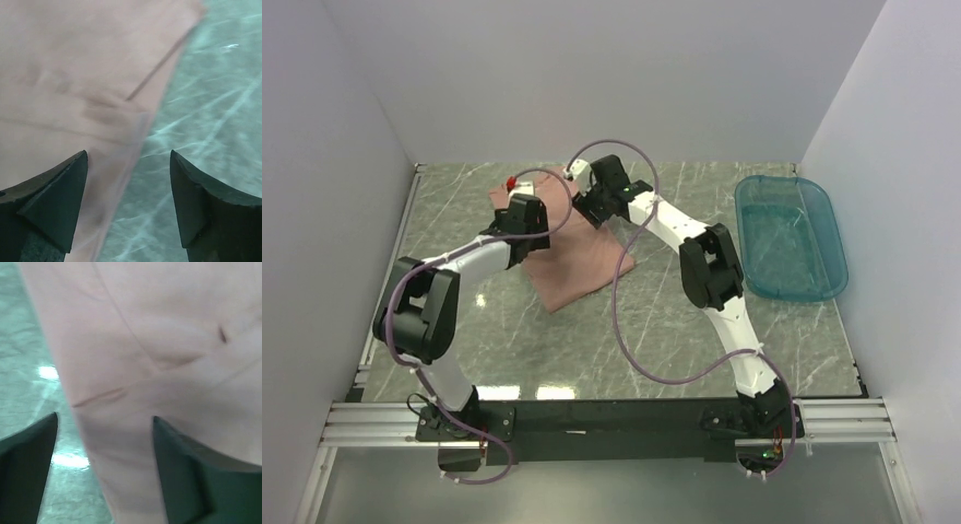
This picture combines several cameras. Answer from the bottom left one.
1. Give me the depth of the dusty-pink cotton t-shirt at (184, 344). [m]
0.210 m.
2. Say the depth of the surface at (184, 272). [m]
0.211 m.
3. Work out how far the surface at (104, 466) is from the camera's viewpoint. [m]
0.208 m.
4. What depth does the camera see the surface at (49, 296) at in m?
0.205 m.
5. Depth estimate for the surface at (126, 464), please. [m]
0.208 m.
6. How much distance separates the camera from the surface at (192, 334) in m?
0.211 m.
